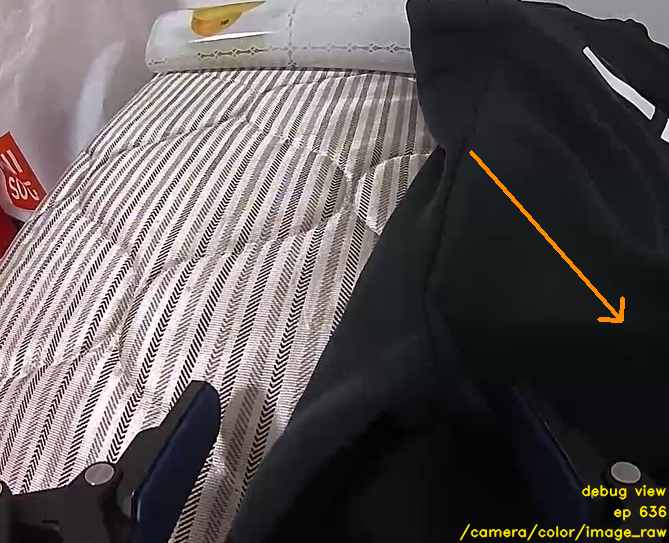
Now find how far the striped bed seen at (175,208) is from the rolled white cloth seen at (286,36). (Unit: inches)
6.1 in
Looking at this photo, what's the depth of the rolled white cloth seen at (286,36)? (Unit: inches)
10.2 in
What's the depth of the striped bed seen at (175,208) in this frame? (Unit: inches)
7.4 in
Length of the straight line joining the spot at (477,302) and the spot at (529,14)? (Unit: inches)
7.1 in
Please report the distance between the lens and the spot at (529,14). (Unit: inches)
7.4 in
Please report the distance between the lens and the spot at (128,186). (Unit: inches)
8.0 in
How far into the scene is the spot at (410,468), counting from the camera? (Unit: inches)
4.3 in
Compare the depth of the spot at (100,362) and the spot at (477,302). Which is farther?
the spot at (100,362)
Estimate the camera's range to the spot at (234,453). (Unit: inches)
4.7 in
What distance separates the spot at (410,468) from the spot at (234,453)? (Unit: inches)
2.0 in
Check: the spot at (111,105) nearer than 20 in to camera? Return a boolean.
true
